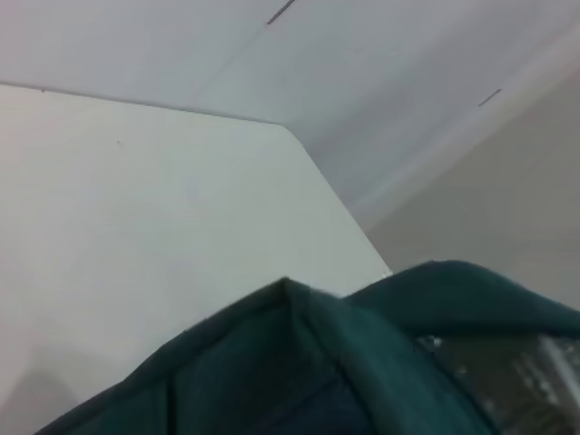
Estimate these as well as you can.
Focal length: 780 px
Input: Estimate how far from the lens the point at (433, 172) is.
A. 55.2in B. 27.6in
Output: A
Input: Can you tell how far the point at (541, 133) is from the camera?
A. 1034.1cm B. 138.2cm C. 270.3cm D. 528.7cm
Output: B
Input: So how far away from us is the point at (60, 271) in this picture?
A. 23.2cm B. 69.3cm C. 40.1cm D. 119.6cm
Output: C
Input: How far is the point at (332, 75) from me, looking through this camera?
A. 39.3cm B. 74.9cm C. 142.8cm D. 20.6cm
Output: B
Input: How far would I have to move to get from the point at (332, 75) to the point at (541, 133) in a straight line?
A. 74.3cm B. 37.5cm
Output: A
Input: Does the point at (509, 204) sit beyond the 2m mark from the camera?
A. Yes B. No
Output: B
